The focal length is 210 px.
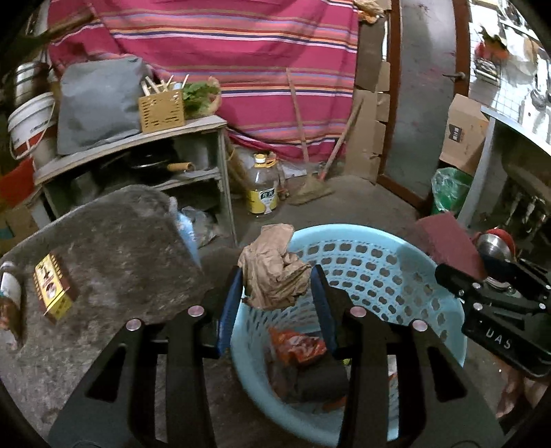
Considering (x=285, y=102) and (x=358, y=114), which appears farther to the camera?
(x=358, y=114)

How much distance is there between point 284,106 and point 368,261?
3.652ft

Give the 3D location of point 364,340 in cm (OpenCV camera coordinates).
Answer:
(3.0, 4.0, 5.8)

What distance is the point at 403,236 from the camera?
40.78 inches

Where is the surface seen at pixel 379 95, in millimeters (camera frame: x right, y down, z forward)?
(741, -878, 1195)

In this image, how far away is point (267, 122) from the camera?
1136 mm

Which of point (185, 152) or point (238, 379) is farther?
point (185, 152)

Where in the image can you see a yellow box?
[51, 293]

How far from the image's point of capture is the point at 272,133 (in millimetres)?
1181

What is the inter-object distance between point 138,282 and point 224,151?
596 mm

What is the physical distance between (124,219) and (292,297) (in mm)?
303

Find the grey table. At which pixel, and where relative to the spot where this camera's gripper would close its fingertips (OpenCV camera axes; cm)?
(120,247), offset (-20.6, 0.3, 9.6)

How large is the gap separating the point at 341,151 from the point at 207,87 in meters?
1.060

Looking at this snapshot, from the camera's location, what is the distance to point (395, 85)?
1058mm

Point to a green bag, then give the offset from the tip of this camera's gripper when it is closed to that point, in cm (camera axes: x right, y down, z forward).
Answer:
[451,186], offset (72.5, -17.0, 51.7)

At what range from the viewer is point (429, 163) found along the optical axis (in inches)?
42.06

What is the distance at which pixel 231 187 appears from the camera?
1.133 m

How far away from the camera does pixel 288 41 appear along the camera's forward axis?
88.5 cm

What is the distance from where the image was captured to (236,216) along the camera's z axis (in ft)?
3.666

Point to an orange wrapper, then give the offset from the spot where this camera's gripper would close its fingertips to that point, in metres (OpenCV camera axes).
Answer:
[296, 344], offset (0.034, 0.167, 0.169)

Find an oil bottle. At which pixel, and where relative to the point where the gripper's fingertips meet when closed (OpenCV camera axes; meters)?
(263, 186), offset (-0.057, -0.196, 0.911)

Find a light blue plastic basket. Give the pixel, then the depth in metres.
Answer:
(372, 268), 0.279 metres

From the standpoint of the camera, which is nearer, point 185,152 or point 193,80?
point 185,152
